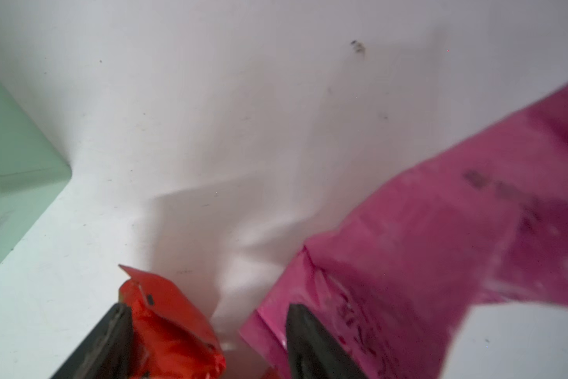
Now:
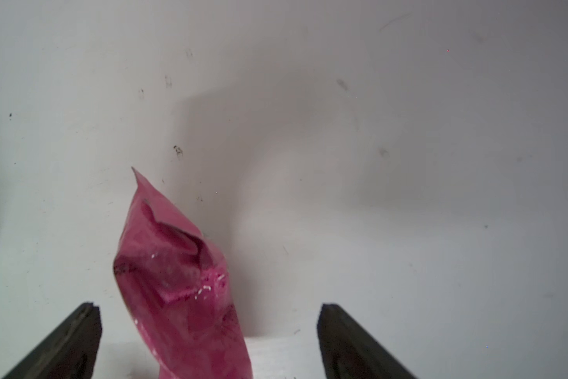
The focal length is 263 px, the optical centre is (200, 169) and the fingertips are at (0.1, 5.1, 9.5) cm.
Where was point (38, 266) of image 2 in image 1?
[130, 200]
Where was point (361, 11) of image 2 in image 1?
out of view
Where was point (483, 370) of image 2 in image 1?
out of view
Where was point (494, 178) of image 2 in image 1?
out of view
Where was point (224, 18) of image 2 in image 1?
out of view
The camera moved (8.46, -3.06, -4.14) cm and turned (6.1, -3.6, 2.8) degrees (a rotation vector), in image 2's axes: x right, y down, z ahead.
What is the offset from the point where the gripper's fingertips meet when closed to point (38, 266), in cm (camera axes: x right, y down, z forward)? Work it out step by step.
In image 1: (130, 200)
Lens distortion: small
With the camera's turn undone = (130, 200) rotated by (-6.1, 3.6, -2.8) degrees = (149, 231)
Parallax in x = 149 - 38 = 111 px
Pixels from centre = 149 - 200 = -51 px
Depth = (focal length × move right - pixels from centre × move ahead) / parallax = (263 × 8.46 - (-51) × (-4.14)) / 111 = (2224.98 - 211.14) / 111 = 2013.84 / 111 = 18.1 cm
Right of the camera ≈ -11.3 cm
Down from the camera ≈ 6.2 cm
From the fingertips = (right, down, depth) - fingertips = (-11.3, 6.2, 18.1) - (0.1, 5.1, 9.5) = (-11.4, 1.1, 8.6) cm
Between the fingers? no
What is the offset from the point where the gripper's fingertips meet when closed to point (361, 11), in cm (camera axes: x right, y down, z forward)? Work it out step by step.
In image 1: out of view, so can't triangulate
Depth by eye ≈ 13.2 cm
Right of the camera ≈ 8.1 cm
Down from the camera ≈ -7.4 cm
From the fingertips = (right, down, depth) - fingertips = (8.1, -7.4, 13.2) - (0.1, 5.1, 9.5) = (8.0, -12.5, 3.7) cm
Between the fingers? no
